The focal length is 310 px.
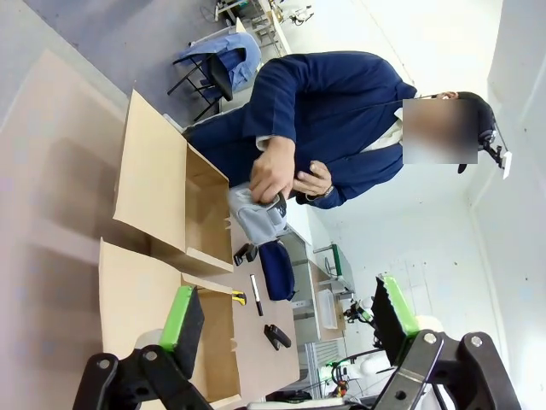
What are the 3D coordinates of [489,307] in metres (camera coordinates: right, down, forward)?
(2.470, 1.112, 2.800)

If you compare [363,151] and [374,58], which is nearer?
[374,58]

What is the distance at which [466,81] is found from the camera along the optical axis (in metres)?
2.746

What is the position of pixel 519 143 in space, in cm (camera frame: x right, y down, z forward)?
(245.4, -65.1, 232.3)

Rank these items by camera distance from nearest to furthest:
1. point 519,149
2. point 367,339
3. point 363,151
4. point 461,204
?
point 363,151, point 519,149, point 367,339, point 461,204

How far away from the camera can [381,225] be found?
3750 mm

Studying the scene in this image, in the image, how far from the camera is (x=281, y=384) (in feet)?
3.142

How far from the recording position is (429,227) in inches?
138.71

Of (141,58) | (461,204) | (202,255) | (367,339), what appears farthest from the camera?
(461,204)

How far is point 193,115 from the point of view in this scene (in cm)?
241.0

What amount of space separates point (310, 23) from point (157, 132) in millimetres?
3304

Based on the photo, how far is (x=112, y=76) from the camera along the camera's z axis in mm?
1557

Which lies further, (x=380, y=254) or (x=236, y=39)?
(x=380, y=254)

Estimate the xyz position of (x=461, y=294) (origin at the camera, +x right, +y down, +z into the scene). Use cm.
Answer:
(216.4, 97.2, 301.0)

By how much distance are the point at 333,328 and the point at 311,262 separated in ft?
1.826

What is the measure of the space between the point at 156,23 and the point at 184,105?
77.4 cm

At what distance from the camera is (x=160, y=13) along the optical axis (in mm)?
2179

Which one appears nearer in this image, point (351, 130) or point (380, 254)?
point (351, 130)

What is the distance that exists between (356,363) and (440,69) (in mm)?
3005

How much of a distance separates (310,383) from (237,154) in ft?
5.625

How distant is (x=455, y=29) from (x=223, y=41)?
239.6cm

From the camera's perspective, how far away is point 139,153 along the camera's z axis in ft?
1.500

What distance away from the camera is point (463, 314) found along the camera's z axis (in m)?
2.881
